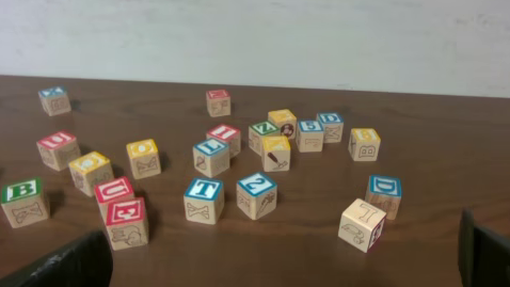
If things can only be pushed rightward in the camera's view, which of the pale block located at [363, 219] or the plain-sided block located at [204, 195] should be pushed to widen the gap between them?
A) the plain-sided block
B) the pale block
B
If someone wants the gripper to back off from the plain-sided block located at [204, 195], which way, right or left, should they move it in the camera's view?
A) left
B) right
B
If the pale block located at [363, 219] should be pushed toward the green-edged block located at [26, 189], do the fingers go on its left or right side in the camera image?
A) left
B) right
B
